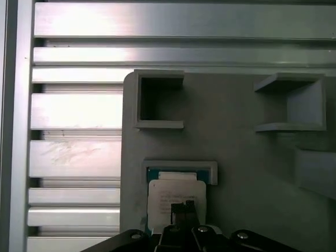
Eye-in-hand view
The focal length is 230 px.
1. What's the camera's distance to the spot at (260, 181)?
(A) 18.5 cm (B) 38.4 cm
(A) 18.5 cm
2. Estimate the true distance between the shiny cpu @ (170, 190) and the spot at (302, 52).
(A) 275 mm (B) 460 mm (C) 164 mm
(C) 164 mm
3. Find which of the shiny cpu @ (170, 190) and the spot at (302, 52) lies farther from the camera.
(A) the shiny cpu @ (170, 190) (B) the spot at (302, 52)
(B) the spot at (302, 52)
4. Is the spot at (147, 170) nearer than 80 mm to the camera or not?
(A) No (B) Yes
(A) No
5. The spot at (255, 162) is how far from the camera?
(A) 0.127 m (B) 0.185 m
(B) 0.185 m
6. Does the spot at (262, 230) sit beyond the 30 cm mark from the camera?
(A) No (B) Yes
(A) No
